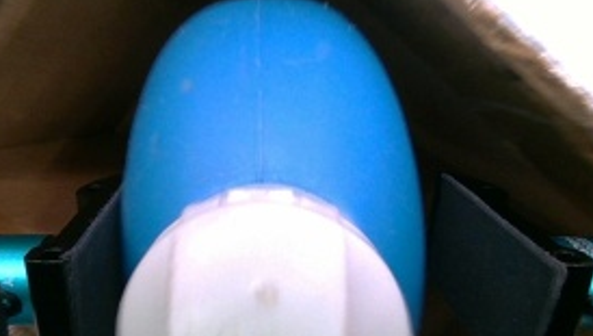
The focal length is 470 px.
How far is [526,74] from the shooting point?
0.08 meters

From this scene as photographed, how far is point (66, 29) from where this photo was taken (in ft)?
0.37

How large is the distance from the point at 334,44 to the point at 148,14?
93 mm

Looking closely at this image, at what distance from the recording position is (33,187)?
125 millimetres

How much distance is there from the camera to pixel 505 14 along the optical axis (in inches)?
2.92

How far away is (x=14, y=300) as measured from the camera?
0.218ft

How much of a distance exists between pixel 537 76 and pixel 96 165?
0.455ft

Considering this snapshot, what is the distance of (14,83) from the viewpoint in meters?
0.11

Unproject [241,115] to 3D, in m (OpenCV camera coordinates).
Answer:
(-0.008, -0.008, 0.071)

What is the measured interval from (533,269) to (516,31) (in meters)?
0.04

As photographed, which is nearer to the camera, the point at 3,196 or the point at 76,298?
the point at 76,298

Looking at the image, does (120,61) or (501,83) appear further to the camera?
(120,61)

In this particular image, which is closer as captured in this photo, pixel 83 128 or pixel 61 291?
pixel 61 291

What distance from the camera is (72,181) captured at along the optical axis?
0.14m

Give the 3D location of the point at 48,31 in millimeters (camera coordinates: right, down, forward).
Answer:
(-59, -33, 108)

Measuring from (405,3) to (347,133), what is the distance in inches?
1.25

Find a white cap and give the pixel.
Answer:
[265, 324]

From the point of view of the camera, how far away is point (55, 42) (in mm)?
114
